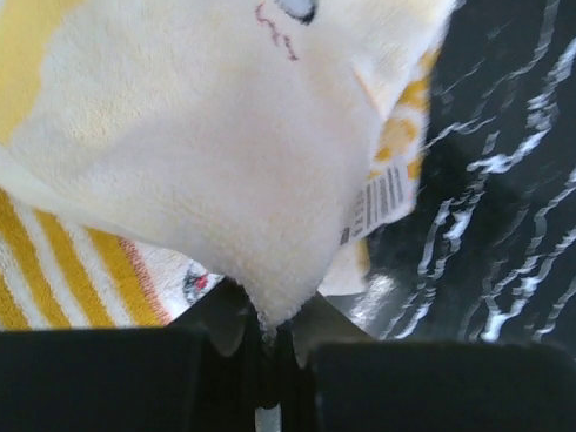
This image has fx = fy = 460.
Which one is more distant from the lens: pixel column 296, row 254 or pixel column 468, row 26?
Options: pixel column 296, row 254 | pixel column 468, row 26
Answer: pixel column 468, row 26
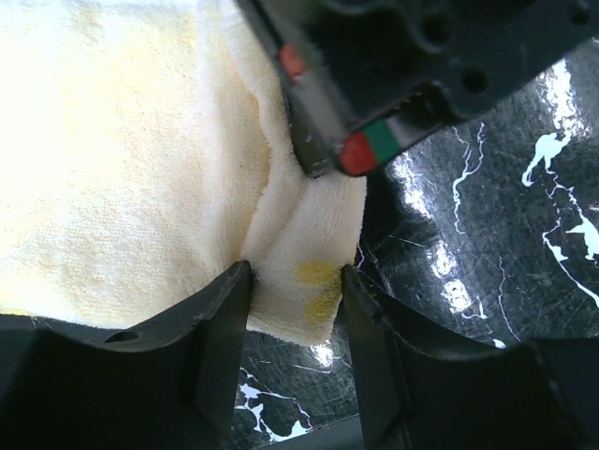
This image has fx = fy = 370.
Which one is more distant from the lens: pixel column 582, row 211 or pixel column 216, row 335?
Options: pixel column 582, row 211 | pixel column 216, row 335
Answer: pixel column 582, row 211
